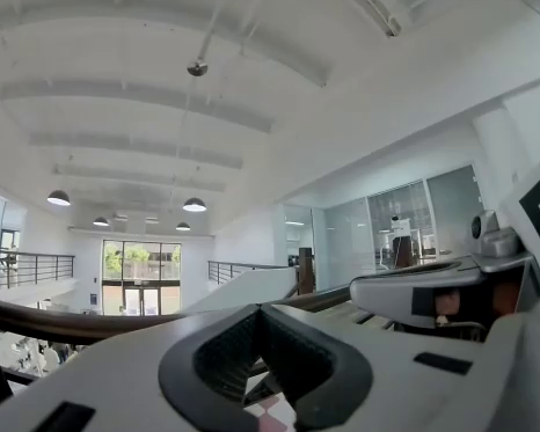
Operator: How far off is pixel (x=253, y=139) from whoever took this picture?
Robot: 138.2 inches
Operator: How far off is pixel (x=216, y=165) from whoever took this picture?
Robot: 158.0 inches
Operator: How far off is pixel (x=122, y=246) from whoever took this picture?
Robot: 188.9 inches
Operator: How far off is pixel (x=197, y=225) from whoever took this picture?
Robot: 235.6 inches
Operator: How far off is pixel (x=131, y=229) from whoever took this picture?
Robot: 188.1 inches
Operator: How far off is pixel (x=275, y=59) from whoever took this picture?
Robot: 66.9 inches
